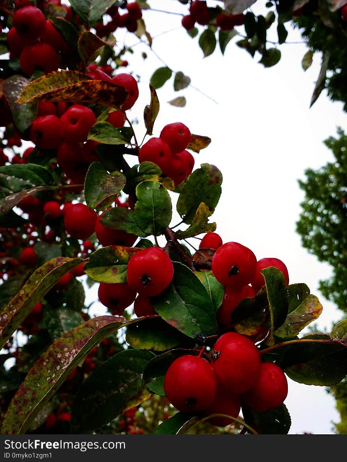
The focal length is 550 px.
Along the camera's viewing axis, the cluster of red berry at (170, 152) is 28.1 cm out.
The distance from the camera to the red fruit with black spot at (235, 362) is 20.2 cm.
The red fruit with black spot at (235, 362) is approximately 1.8 cm in width.
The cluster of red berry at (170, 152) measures 3.0 cm across.
